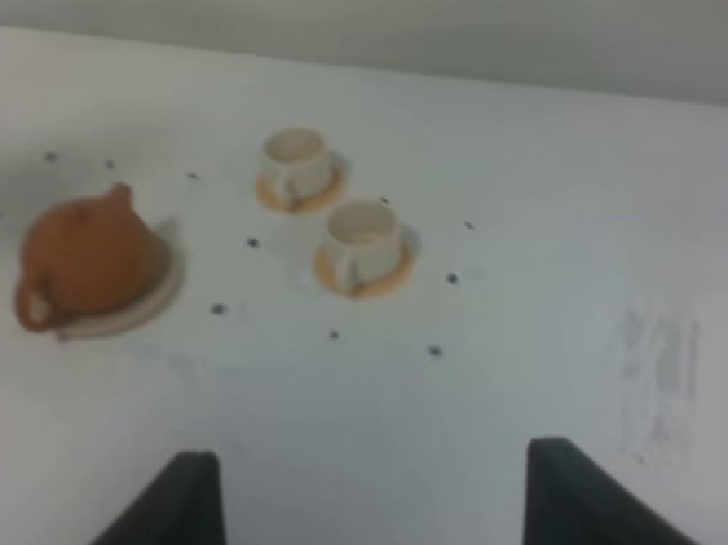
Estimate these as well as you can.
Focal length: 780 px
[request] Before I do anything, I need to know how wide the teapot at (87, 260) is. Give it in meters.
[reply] 0.101 m
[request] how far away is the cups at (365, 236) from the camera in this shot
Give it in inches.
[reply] 22.8 in
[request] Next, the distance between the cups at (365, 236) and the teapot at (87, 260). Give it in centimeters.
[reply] 19.7 cm
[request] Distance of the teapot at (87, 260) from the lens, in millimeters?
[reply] 521 mm
